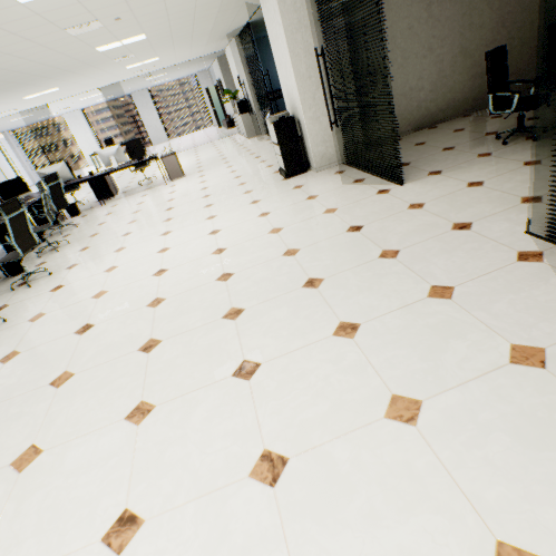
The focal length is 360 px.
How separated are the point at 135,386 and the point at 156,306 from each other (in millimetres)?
1112

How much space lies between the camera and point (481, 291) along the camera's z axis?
245cm

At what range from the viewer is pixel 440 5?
5967 mm

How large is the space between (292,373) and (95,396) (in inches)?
60.0

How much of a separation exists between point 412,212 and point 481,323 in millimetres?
1918

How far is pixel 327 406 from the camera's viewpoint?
6.62 feet

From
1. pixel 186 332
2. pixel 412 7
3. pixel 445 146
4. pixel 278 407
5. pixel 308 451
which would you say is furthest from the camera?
pixel 412 7

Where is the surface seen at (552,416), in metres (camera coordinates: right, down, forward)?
(1.25, 0.63, 1.61)

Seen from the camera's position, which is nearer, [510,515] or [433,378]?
[510,515]

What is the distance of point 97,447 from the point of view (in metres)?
2.26

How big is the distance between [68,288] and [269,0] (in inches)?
203

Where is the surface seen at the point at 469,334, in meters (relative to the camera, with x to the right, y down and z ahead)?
(1.17, 0.35, 2.15)

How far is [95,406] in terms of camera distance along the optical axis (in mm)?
2601

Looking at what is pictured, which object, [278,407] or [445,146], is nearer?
[278,407]

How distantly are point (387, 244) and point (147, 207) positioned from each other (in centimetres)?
584

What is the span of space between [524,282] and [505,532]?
1.65m

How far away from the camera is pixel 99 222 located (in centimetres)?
774

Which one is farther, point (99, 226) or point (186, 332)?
point (99, 226)

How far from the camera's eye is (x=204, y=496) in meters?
1.78

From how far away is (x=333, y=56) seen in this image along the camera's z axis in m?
5.58

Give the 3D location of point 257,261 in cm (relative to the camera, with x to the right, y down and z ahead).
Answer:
(-21, -18, 388)

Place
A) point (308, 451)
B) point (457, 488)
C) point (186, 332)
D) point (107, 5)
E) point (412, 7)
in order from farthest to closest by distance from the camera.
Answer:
point (412, 7) > point (107, 5) > point (186, 332) > point (308, 451) > point (457, 488)

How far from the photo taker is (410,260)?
3039 millimetres
